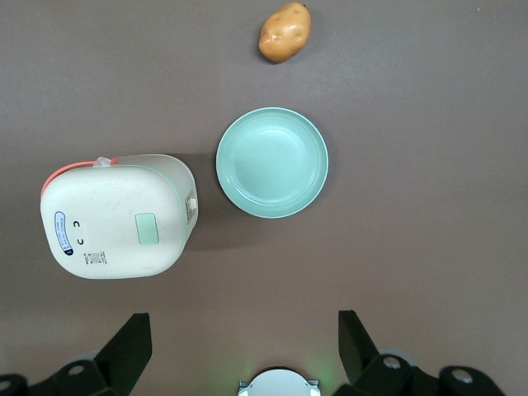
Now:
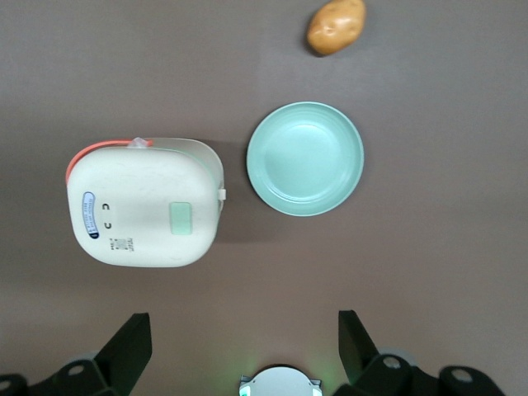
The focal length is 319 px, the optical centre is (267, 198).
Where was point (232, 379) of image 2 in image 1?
[230, 385]
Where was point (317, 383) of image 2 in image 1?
[315, 383]
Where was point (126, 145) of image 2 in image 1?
[92, 165]
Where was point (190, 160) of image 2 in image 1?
[150, 173]
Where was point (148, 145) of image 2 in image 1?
[112, 163]
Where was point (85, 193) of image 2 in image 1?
[56, 213]
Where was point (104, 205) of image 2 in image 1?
[75, 223]
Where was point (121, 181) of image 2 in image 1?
[88, 199]
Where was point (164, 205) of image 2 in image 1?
[130, 218]
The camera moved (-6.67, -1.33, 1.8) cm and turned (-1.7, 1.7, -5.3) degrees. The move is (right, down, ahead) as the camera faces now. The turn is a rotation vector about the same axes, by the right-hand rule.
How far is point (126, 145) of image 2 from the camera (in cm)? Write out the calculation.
In image 1: (92, 165)
Lens distortion: small
Without the rotation = (92, 165) rotated by (1.7, -1.7, 5.3) degrees = (83, 138)
Shift in x = 83 - 126 = -43 px
Pixels from centre = 83 - 267 = -184 px
Depth = (focal length * move right - pixels from centre * move ahead) / shift = (319 * (-6.67) - (-184) * 1.8) / (-43) = (-2127.73 - (-331.2)) / (-43) = -1796.53 / (-43) = 41.8 cm
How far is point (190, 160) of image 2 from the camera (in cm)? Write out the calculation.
In image 1: (150, 173)
Lens distortion: small
Without the rotation = (150, 173) rotated by (1.7, -1.7, 5.3) degrees = (142, 152)
Shift in x = 142 - 190 = -48 px
Pixels from centre = 142 - 267 = -125 px
Depth = (focal length * move right - pixels from centre * move ahead) / shift = (319 * (-6.67) - (-125) * 1.8) / (-48) = (-2127.73 - (-225)) / (-48) = -1902.73 / (-48) = 39.6 cm
